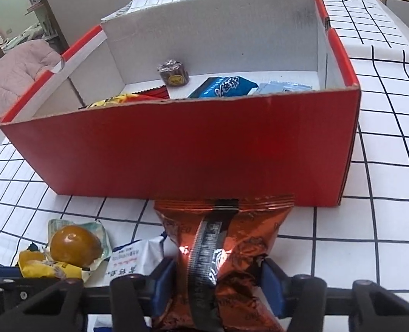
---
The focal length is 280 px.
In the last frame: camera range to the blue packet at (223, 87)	27.1 cm
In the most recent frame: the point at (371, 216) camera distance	18.3 cm
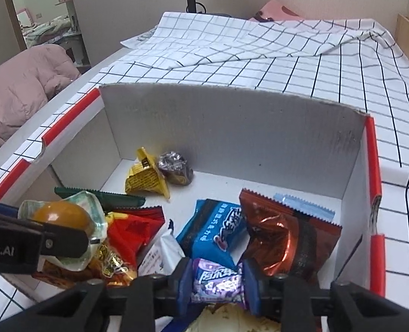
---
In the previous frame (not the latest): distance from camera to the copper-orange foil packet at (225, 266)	11.8 cm
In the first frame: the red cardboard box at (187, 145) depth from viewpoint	17.0 cm
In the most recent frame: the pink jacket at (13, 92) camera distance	82.8 cm
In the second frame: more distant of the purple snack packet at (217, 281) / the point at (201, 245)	The point at (201, 245)
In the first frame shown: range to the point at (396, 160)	21.0 cm
